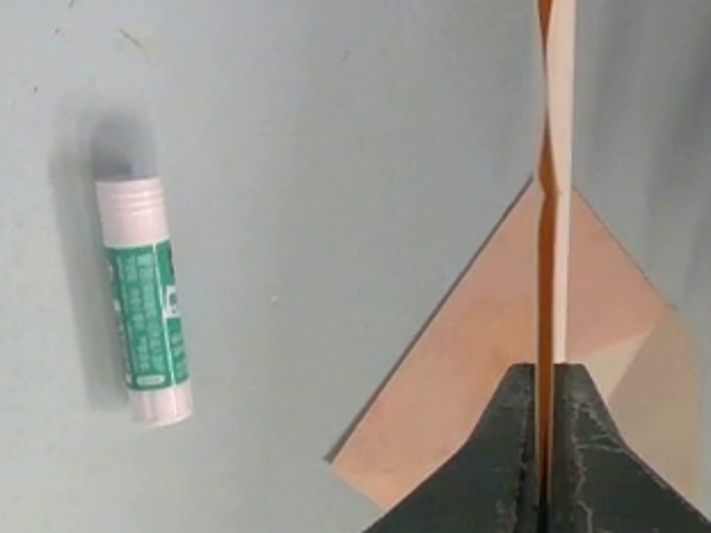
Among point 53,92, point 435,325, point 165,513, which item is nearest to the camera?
point 53,92

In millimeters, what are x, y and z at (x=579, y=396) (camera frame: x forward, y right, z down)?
(124, 29, 17)

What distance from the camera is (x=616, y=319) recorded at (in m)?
0.464

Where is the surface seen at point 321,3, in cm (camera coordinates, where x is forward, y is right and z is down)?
(36.7, -1.1, -9.6)

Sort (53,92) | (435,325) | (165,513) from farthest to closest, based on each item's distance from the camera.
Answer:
1. (435,325)
2. (165,513)
3. (53,92)

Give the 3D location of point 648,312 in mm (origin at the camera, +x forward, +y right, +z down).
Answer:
(474, 146, 23)

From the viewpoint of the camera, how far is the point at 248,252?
36.7cm

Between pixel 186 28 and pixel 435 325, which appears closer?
pixel 186 28

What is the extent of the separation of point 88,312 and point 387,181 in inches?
4.69

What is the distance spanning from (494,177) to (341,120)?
0.077 m

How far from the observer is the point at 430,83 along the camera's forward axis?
39.5 cm

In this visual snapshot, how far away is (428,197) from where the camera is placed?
0.402 meters

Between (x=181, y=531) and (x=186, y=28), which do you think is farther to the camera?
(x=181, y=531)

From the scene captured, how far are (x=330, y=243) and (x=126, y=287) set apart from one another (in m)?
0.082

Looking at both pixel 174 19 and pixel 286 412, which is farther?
pixel 286 412

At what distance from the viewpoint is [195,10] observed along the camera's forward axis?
0.346 metres

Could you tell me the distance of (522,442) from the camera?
0.108m

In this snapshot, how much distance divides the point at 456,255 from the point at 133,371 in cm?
14.0

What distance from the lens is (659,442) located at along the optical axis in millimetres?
493

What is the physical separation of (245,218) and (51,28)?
8.7 cm

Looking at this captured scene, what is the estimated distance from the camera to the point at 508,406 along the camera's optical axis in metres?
0.121

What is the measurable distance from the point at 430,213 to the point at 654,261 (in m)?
0.137

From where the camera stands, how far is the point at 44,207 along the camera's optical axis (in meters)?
0.332
